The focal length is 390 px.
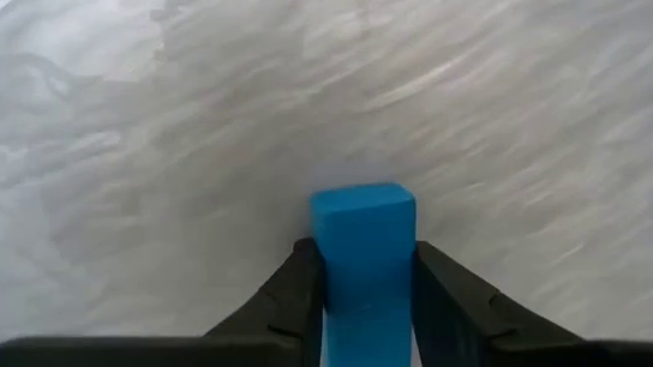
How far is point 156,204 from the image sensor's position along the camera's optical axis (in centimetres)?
8.7

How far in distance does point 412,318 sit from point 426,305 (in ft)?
0.04

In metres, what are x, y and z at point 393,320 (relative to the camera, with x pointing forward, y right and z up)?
(0.090, 0.016, -0.032)

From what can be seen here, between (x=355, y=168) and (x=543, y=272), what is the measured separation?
72mm

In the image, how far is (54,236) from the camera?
0.09 metres

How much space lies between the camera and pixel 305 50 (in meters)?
0.08

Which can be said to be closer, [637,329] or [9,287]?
[9,287]

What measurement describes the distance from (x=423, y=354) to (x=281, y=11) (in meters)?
0.08

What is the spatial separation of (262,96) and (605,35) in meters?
0.09

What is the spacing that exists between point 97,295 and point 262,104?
0.202 ft

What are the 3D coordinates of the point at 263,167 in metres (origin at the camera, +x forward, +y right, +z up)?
(0.090, -0.015, 0.004)

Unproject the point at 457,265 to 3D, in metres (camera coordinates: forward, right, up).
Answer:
(0.085, 0.029, -0.018)

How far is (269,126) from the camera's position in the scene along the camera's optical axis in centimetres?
8.7

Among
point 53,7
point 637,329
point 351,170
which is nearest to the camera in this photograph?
point 53,7

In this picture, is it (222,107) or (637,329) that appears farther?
(637,329)

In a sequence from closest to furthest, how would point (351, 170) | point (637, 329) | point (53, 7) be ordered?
point (53, 7) → point (351, 170) → point (637, 329)

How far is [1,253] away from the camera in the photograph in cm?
8.4

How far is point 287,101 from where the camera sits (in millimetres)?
86

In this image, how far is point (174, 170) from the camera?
0.281ft

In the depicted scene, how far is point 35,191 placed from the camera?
0.08m

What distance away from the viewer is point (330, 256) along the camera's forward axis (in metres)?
0.08

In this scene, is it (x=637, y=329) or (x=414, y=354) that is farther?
(x=637, y=329)

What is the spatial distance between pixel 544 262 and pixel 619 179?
32 mm
